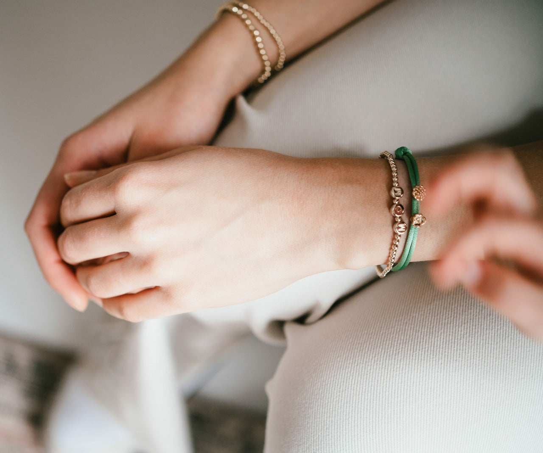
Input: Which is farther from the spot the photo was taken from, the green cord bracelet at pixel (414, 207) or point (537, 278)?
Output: the green cord bracelet at pixel (414, 207)
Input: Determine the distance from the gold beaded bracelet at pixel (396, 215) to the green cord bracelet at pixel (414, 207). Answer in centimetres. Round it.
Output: approximately 1cm
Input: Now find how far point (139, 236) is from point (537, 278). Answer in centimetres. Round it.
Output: approximately 17cm
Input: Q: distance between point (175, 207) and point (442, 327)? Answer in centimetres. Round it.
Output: approximately 14cm
